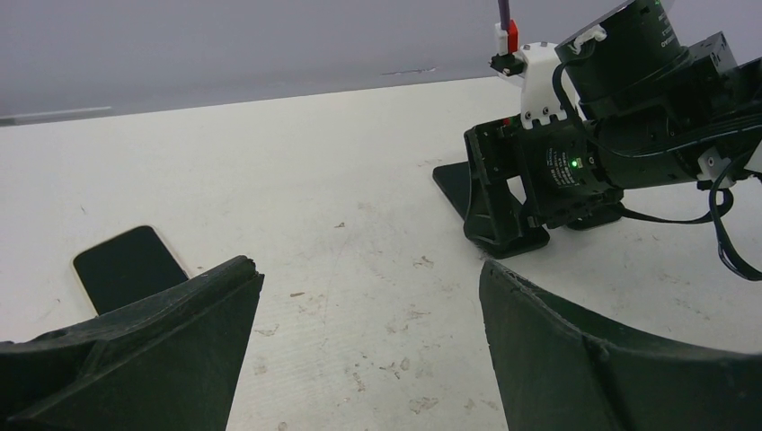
The forward offset of the phone from the gripper's fingertips along the gripper's axis is 9.9 centimetres.
Compared with the jaws, the phone is off to the left.
